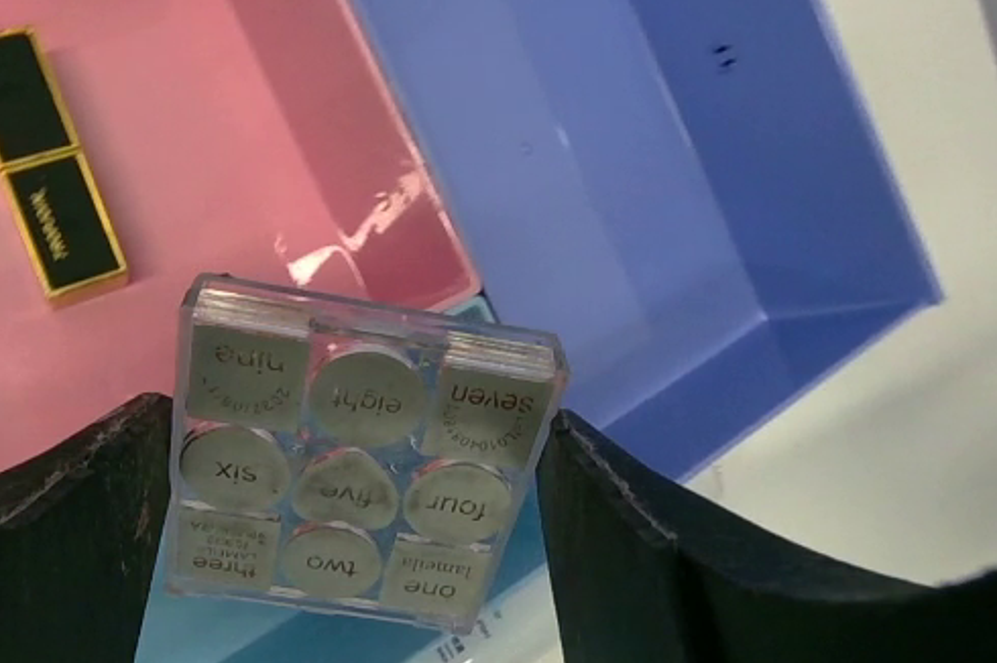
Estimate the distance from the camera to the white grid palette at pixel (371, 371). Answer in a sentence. It's 5.2 inches away.
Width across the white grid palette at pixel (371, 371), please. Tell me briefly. Close to 2.5 inches.
